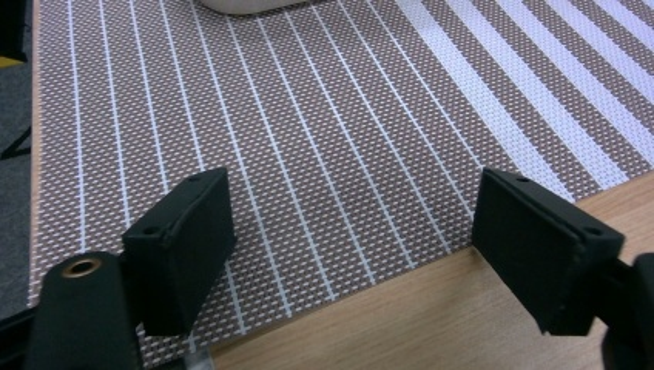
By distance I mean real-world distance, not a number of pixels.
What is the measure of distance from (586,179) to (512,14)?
0.086 metres

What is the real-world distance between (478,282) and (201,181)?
3.26 inches

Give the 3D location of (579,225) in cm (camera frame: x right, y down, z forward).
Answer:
(4.7, 0.7, 6.1)

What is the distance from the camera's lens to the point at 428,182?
11.3 cm

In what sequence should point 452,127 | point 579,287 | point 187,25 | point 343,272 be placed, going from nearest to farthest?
point 579,287
point 343,272
point 452,127
point 187,25

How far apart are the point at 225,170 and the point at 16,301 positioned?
0.980m

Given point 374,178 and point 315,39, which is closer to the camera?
point 374,178

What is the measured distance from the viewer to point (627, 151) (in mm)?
121

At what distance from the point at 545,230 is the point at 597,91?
4.13 inches

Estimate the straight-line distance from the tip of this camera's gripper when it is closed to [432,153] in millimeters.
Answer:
31

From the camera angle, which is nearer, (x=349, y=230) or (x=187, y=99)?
(x=349, y=230)

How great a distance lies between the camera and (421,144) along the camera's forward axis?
0.120m

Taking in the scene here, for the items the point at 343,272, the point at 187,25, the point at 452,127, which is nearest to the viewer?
the point at 343,272

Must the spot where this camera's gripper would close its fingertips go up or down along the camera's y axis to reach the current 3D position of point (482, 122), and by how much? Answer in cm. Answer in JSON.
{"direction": "up", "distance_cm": 2.5}

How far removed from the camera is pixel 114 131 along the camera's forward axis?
0.119m

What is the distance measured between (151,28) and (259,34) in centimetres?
4.7

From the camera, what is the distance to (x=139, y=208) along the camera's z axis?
106mm

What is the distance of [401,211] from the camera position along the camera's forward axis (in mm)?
108

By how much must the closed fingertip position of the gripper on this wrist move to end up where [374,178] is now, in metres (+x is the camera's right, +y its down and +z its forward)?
(0.006, -0.004, 0.002)

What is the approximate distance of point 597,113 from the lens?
12.8 cm

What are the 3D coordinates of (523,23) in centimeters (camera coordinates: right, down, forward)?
(8.9, -7.3, 15.1)

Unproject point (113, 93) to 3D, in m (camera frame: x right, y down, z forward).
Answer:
(-0.082, -0.035, 0.127)

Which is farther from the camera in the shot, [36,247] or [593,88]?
[593,88]

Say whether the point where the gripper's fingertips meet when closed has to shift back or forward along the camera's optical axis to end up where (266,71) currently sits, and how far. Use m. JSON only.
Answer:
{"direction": "forward", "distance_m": 0.022}

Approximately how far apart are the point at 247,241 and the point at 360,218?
3.6 centimetres

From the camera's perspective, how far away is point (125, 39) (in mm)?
141

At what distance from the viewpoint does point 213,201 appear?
78 millimetres
